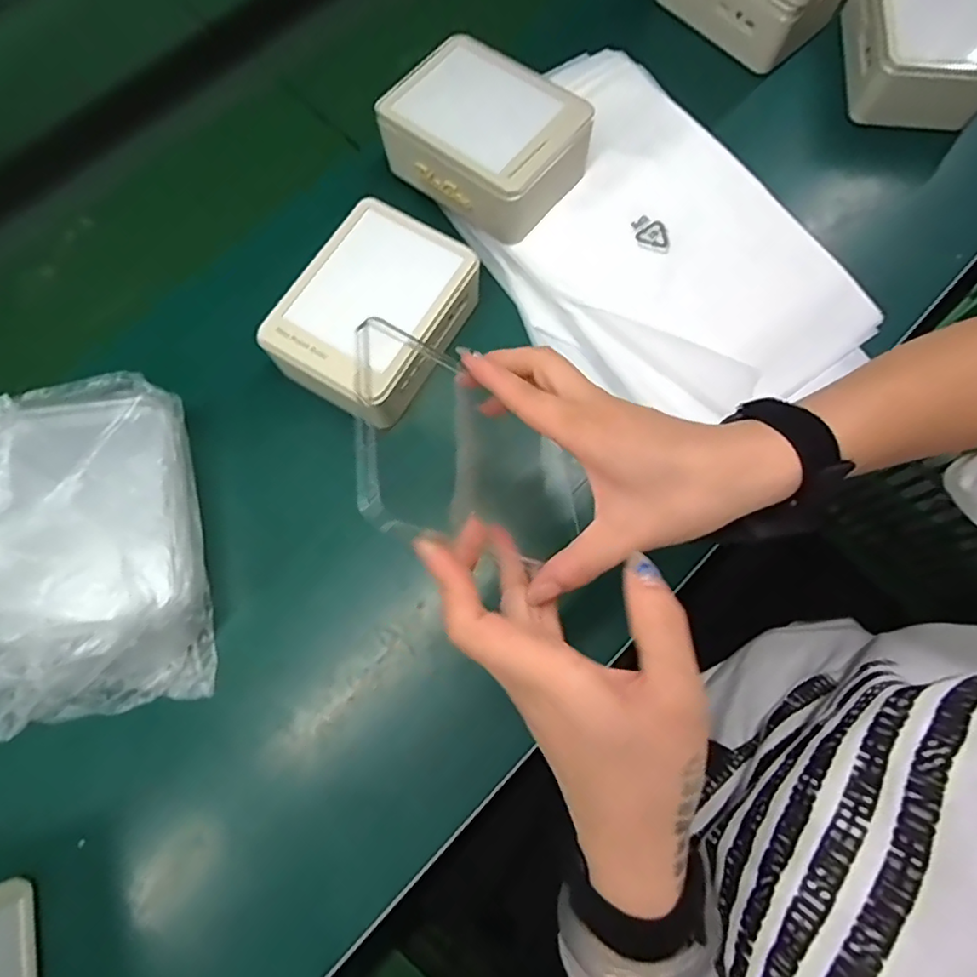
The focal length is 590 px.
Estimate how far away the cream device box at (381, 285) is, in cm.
43.6
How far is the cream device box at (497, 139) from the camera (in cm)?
46.8
